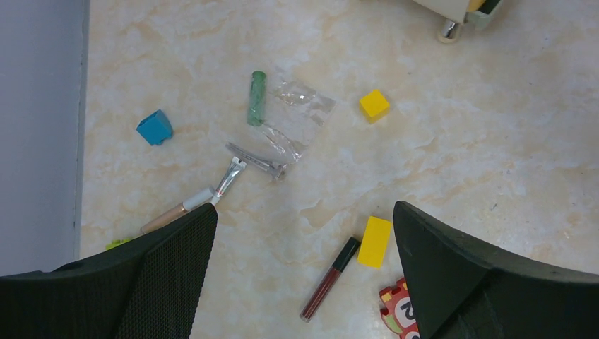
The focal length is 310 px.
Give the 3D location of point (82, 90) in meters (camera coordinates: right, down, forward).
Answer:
(-0.339, -0.121, 0.462)

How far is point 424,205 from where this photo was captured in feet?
1.099

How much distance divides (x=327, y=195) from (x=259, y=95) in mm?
149

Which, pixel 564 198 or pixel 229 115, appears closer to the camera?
pixel 564 198

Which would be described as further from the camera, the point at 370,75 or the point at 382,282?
the point at 370,75

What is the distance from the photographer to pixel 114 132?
1.405 feet

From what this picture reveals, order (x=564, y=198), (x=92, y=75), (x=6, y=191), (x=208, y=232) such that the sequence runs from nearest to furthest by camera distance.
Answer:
(x=208, y=232)
(x=564, y=198)
(x=6, y=191)
(x=92, y=75)

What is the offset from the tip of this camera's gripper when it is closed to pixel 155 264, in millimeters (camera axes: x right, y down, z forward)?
(-42, 8, -63)

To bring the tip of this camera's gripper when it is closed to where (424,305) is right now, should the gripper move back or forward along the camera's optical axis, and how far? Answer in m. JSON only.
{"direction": "back", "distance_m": 0.038}

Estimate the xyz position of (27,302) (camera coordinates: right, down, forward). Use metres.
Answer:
(-0.044, 0.021, 0.048)

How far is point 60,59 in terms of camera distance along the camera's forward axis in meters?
0.477

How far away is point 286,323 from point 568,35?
0.451 meters

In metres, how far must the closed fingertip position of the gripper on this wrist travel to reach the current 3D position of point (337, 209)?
0.208

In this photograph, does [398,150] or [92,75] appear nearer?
[398,150]

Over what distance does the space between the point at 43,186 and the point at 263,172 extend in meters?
0.320

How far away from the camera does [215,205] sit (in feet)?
1.239

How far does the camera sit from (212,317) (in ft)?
1.167

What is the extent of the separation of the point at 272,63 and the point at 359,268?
27.7 centimetres

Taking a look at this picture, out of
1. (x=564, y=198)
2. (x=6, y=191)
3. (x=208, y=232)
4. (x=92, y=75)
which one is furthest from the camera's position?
(x=92, y=75)

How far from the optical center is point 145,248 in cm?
8.7

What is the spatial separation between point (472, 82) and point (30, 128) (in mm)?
579

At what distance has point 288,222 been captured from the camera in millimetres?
359

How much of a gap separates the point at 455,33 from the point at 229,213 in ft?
1.134

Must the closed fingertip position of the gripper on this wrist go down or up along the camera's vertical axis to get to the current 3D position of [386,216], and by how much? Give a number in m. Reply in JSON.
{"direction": "down", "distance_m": 0.033}

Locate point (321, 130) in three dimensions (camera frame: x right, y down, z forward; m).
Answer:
(0.021, -0.048, 0.371)

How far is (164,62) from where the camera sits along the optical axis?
17.06 inches

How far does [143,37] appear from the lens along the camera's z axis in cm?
44.9
